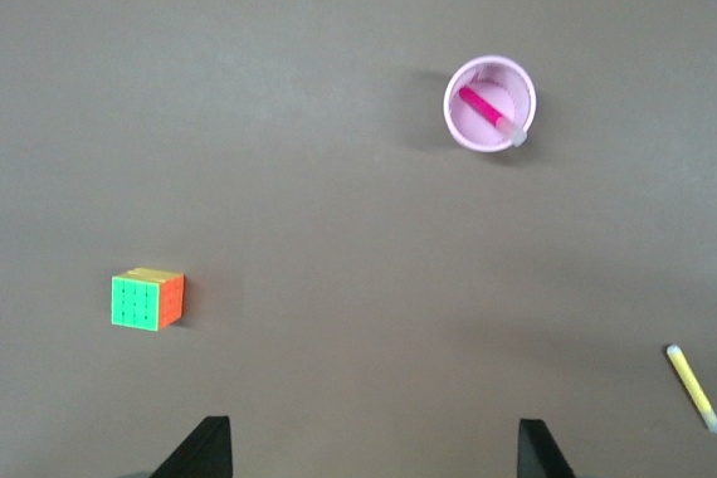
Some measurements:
For alignment with the pink marker, what lateral step should the arm take? Report lengths in millimeters. Roughly is fine. Answer: right by 88
What forward advance puts the fingertips level with the pink marker? Report lengths in millimeters. Roughly is fine. Leave out the unit. Answer: 377
Q: Based on the wrist camera image, which vertical direction must the end effector shift to point directly at the pink marker? Answer: up
